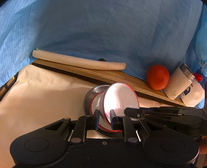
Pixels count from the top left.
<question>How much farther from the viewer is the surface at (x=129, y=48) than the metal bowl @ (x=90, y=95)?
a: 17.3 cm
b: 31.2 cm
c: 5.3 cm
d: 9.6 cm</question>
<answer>c</answer>
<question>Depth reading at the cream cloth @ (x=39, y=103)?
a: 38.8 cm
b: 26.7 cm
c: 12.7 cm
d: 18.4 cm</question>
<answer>d</answer>
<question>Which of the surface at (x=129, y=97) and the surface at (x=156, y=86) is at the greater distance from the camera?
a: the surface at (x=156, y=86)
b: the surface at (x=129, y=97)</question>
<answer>a</answer>
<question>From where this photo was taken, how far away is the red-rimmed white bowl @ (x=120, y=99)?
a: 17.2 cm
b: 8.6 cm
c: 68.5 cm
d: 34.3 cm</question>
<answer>a</answer>
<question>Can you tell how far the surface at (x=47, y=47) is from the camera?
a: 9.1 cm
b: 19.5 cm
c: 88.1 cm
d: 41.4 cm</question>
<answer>b</answer>
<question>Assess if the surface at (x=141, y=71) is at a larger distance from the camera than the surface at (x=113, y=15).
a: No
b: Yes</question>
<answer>b</answer>
